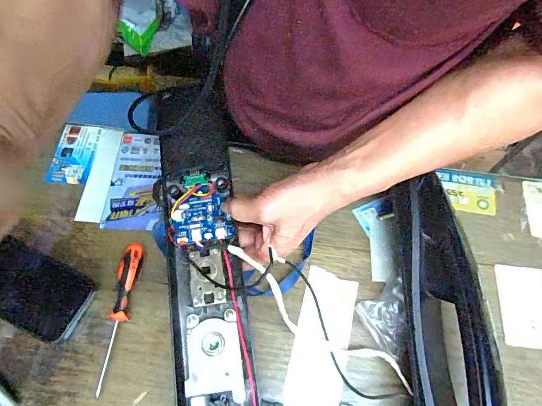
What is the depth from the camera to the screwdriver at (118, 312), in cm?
38.8
